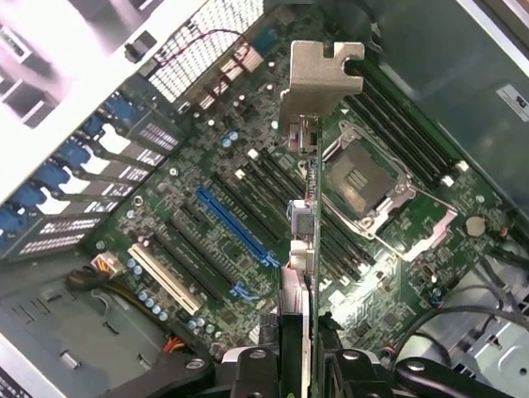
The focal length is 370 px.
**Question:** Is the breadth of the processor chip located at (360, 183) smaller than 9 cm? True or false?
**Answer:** True

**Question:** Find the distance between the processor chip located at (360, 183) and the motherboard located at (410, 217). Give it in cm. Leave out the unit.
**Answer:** 5.9

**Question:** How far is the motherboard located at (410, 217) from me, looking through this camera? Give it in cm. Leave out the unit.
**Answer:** 36.0

